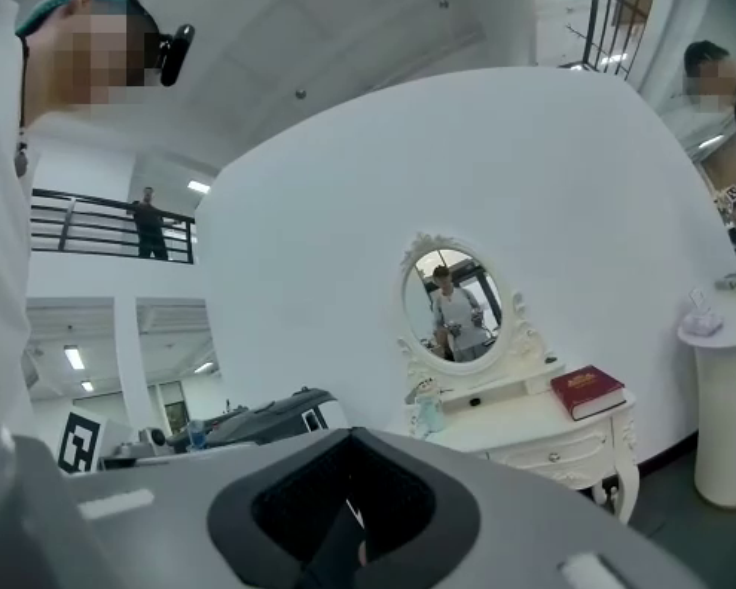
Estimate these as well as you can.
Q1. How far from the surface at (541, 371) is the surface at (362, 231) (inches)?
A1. 44.1 inches

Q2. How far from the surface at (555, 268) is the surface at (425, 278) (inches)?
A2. 23.9 inches

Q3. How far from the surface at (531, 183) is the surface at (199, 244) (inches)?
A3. 122.6 inches

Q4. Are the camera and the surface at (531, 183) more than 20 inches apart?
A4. Yep

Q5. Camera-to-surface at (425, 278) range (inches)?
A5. 45.2 inches

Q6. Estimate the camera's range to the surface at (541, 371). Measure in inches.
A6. 29.9 inches

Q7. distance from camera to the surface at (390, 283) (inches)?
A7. 46.6 inches

